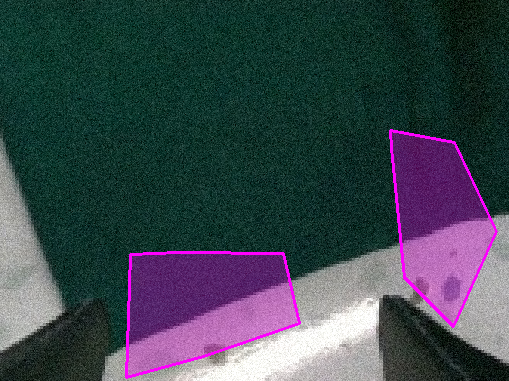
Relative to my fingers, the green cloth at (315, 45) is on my right.
